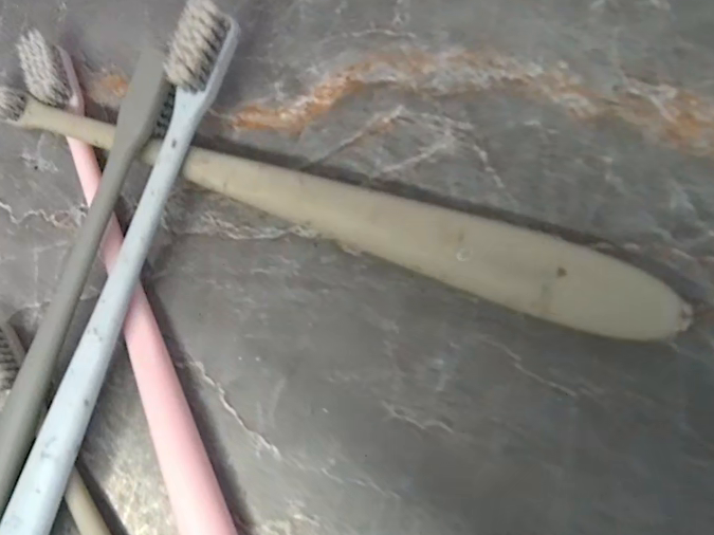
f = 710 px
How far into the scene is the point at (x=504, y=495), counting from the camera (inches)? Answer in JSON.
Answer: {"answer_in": 6.5}
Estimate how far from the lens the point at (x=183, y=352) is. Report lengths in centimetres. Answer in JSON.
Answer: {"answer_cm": 18.4}
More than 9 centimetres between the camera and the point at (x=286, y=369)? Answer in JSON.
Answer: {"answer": true}
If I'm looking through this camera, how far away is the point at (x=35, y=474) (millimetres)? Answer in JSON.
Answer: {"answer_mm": 172}
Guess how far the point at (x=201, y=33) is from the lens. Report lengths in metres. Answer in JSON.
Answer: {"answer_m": 0.165}
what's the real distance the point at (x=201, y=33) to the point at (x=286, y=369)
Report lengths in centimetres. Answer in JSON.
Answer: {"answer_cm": 7.8}
